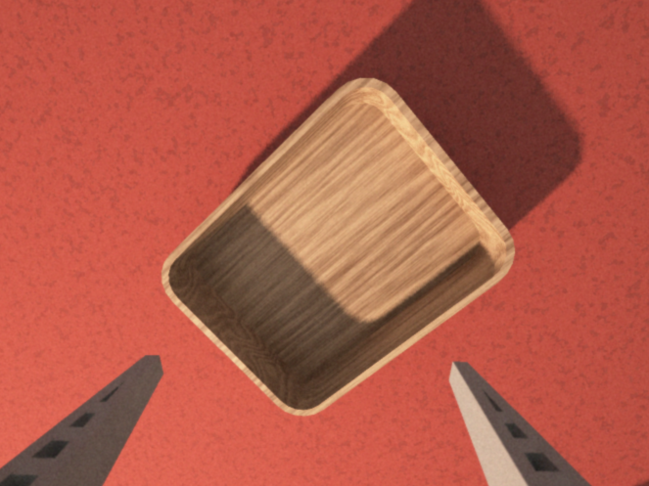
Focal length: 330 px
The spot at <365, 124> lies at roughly 8.1 inches from the camera.
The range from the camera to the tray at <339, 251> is 8.8 inches.
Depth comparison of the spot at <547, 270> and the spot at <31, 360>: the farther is the spot at <31, 360>.
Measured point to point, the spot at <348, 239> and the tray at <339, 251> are 0.4 inches apart.
